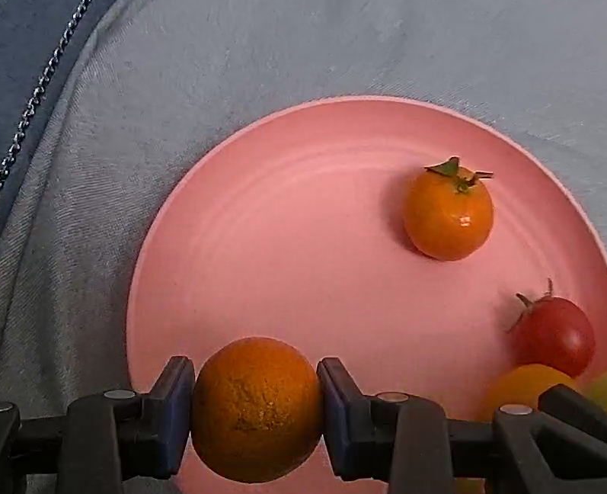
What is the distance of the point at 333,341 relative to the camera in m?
0.217

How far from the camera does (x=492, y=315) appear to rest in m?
0.225

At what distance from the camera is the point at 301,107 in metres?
0.233

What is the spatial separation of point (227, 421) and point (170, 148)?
0.482 ft

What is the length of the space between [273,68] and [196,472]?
18.8cm

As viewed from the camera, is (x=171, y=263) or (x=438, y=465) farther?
(x=171, y=263)

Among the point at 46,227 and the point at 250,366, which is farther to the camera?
the point at 46,227

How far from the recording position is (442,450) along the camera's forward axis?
0.084m

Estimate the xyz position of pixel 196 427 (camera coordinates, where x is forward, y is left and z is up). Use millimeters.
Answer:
(124, 24, -42)

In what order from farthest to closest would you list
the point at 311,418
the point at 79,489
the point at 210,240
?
the point at 210,240 > the point at 311,418 > the point at 79,489

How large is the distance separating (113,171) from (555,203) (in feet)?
0.626

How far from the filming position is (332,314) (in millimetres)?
221

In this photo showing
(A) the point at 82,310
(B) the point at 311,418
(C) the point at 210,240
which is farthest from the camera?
(C) the point at 210,240

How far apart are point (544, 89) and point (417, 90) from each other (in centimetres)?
7.8

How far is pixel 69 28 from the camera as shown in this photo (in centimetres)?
23.7

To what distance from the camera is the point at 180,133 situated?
241mm

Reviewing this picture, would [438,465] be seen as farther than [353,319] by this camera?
No

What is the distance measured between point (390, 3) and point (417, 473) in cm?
28.4

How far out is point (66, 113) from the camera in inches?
9.17

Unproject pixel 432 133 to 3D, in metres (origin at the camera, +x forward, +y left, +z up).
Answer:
(0.244, -0.058, 0.050)

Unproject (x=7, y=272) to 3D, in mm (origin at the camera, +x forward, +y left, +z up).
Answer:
(198, 114, -10)

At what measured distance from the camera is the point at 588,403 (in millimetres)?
135

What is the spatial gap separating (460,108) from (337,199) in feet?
0.302
